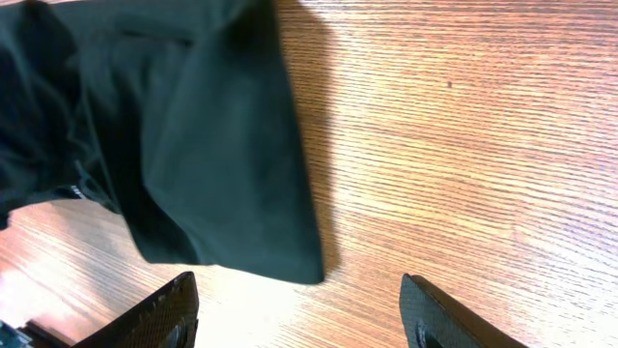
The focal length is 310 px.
Give me the in-plane correction for aiming the gripper at the cloth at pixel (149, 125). Report lengths in centimeters.
11.9 to the left, then 0.6 up

distance from camera to the cloth (centimeters)?
23.5

